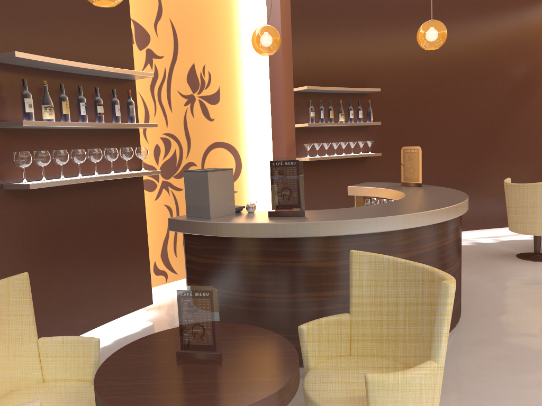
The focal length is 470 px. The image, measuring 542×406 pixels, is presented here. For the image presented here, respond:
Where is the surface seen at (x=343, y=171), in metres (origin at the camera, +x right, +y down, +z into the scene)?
(1.00, -0.43, 6.46)

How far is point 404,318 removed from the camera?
7.86ft

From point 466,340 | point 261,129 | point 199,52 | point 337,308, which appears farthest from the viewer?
point 261,129

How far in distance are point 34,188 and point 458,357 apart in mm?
3230

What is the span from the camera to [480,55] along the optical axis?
7110mm

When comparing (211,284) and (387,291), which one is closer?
(387,291)

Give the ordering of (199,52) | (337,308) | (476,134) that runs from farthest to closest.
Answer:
(476,134) > (199,52) > (337,308)

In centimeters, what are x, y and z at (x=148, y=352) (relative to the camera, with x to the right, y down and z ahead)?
(-56, 69, 217)

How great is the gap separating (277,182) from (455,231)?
150 cm

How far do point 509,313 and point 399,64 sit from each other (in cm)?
390

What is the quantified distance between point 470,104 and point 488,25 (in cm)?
121

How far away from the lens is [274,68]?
7069mm

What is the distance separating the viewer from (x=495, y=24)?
23.3 feet

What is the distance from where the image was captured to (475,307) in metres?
4.38

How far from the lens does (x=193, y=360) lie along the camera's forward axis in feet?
6.75

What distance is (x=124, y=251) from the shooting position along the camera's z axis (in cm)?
428

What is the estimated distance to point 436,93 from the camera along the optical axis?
6.99 m

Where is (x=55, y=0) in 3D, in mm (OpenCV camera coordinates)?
(-1662, -1564, 3617)

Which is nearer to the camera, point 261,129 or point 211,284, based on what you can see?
point 211,284

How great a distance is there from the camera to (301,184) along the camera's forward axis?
127 inches

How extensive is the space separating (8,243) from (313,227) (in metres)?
2.13

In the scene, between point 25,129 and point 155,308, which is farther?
point 155,308

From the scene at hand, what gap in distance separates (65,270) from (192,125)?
8.44 feet
